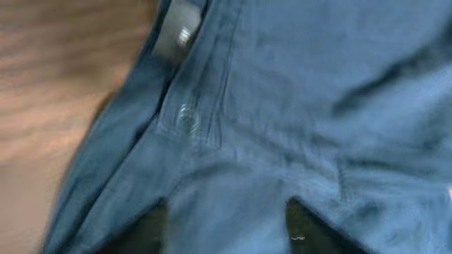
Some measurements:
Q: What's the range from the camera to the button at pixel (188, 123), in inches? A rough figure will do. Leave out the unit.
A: 7
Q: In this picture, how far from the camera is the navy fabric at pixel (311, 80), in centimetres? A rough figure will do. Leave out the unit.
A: 20
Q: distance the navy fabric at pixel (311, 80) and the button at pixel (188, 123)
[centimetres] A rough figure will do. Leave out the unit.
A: 11
